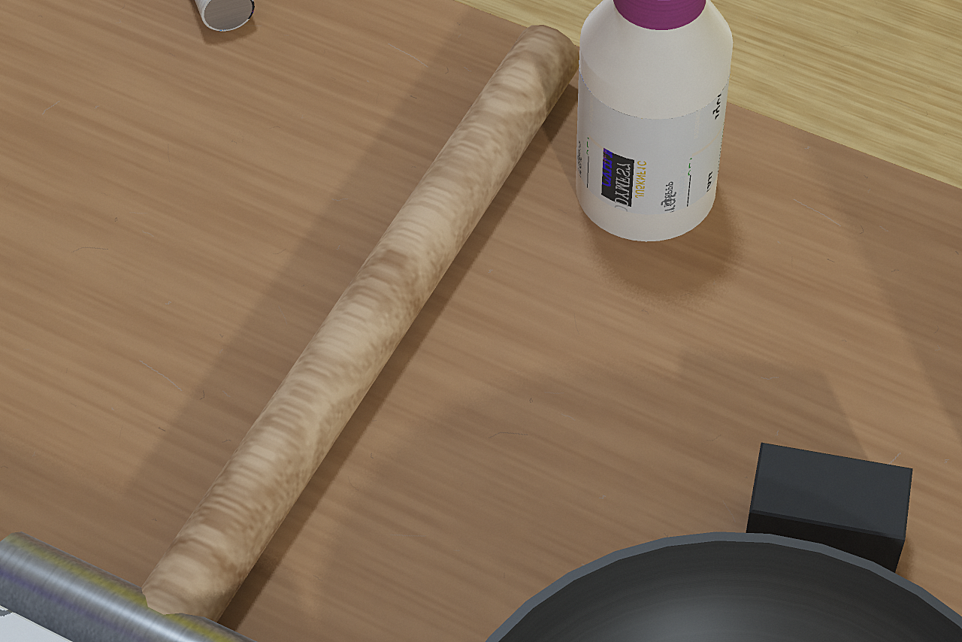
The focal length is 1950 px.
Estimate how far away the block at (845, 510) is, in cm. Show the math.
Actual size ≈ 4.6 cm
Endpoints: (752, 494), (906, 521)
Size in the image = √((906 − 752)² + (521 − 494)²) = 156 px
Distance from the camera = focal length × actual size ÷ size in the image = 1950 × 4.6 ÷ 156 = 57.5 cm
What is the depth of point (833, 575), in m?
0.563
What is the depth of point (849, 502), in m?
0.590
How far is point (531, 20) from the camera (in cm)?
186.7
